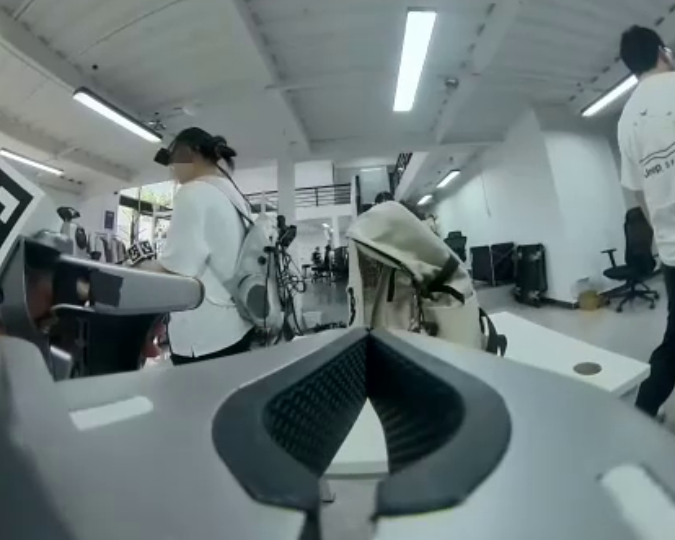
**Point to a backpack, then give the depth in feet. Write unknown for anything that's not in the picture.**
(405, 268), 1.5 ft

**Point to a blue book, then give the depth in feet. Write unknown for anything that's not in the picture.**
unknown

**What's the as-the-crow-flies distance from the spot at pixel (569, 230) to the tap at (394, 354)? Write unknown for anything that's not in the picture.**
unknown

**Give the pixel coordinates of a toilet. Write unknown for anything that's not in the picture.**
unknown

